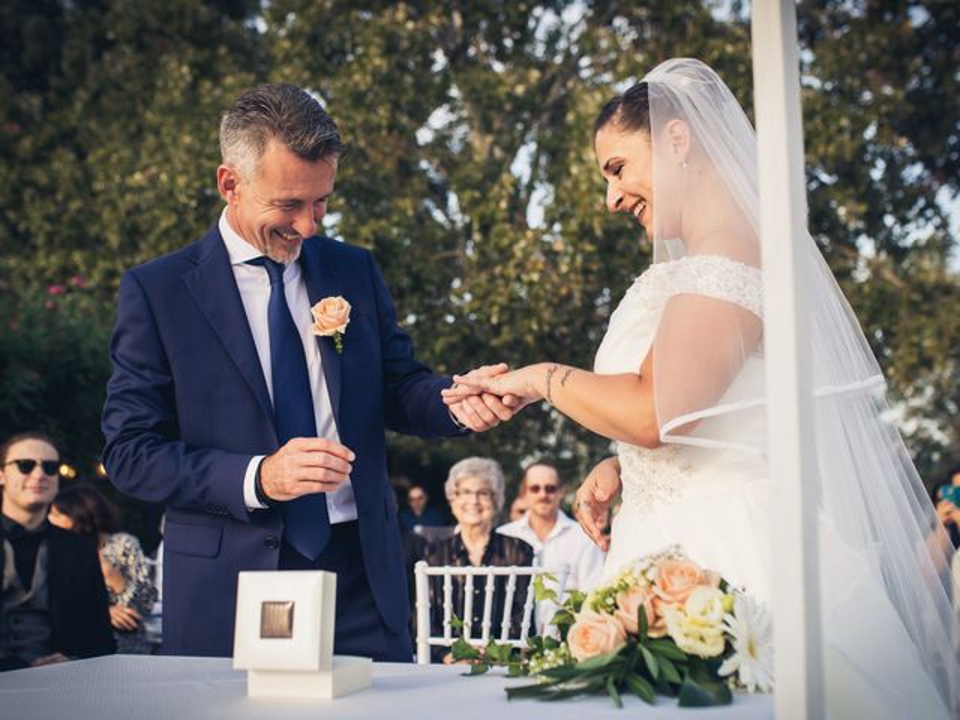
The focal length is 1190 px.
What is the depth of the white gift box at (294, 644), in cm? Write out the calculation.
Edge pixels: (232, 661), (371, 662)
True size: about 24.0 cm
Size in pixels = sqrt((371 - 232)^2 + (662 - 661)^2) = 139 px
Depth = focal length * true size / size in pixels = 1190 * 24.0 / 139 = 205.5 cm
